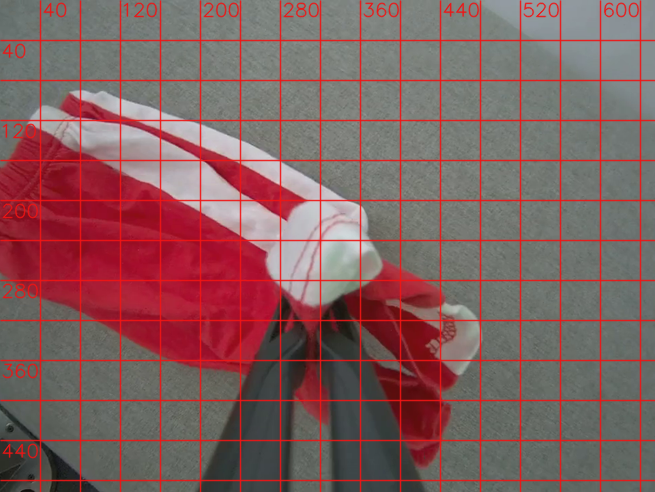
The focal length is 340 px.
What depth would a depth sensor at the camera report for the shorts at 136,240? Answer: Its depth is about 19.4 cm.
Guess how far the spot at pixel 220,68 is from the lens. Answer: Estimated at 24.6 cm.
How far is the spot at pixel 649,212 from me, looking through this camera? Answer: Looks like 28.0 cm.
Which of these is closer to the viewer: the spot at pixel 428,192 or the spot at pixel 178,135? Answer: The spot at pixel 178,135, I think.
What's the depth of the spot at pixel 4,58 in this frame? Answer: Roughly 23.1 cm from the viewpoint.
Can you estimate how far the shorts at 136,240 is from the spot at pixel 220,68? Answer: Around 14.3 cm.
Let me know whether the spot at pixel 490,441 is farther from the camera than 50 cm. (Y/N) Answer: N
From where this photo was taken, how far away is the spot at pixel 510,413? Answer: Roughly 22.2 cm from the viewpoint.
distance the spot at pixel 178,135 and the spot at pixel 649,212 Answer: It comes to 37.1 cm.
